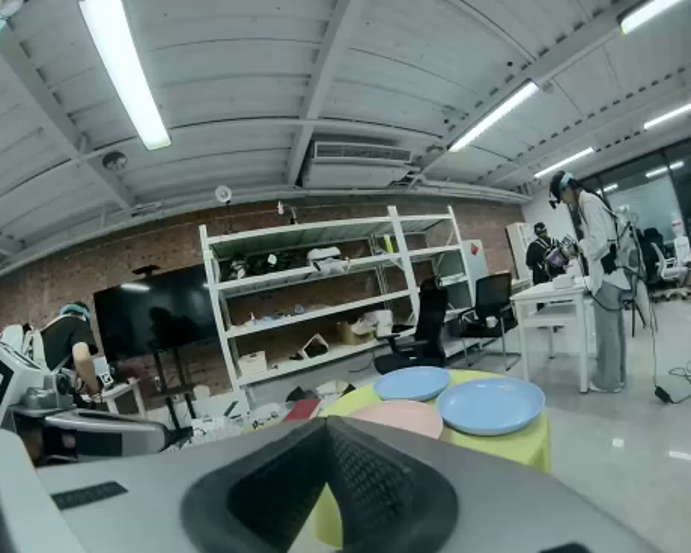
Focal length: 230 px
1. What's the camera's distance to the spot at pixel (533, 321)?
154 centimetres.
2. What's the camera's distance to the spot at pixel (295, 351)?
243 centimetres.
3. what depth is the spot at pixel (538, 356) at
194 centimetres.
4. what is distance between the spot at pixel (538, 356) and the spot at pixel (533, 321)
81 centimetres.
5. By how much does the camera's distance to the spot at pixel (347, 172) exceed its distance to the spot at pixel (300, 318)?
74 centimetres.
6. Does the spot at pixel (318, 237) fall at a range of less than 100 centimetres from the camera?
No.
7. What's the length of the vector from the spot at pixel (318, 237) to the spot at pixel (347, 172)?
89 centimetres.
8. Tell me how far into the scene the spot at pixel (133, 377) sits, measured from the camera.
168 centimetres.
